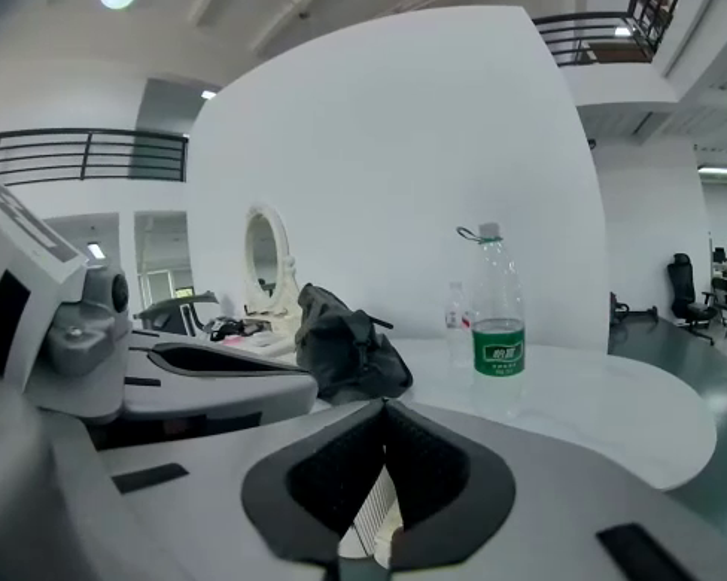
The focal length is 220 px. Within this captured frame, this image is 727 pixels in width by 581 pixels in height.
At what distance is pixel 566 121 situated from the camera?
0.417 meters

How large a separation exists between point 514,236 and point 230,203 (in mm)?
1983

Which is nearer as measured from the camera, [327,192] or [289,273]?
[327,192]

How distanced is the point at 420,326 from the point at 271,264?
1058 millimetres

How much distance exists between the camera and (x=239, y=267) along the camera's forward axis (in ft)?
5.469

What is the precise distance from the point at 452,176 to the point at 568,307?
0.545m

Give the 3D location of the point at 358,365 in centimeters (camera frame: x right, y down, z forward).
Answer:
(-1.0, 13.2, 38.6)

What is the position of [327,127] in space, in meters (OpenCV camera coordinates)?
(-0.189, -0.782, 0.953)

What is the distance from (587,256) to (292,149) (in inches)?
54.96

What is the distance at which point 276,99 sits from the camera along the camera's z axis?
1.195 meters

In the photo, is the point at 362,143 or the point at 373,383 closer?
the point at 373,383

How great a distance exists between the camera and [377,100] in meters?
0.773

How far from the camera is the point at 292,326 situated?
46.25 inches

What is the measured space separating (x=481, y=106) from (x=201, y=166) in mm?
2903

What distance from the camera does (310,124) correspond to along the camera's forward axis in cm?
101.6

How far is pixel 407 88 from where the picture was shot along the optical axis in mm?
690

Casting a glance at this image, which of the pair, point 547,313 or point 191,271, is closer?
point 547,313

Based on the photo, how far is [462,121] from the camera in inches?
23.72

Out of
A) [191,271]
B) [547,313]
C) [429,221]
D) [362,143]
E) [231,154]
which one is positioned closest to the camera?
[547,313]

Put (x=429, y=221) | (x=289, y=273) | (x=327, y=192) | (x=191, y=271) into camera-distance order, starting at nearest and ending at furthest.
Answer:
1. (x=429, y=221)
2. (x=327, y=192)
3. (x=289, y=273)
4. (x=191, y=271)

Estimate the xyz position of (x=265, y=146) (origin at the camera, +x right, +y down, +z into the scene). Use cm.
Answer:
(-65.1, -92.8, 128.8)

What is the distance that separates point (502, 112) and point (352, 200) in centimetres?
64.6

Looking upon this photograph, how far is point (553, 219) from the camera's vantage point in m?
0.500
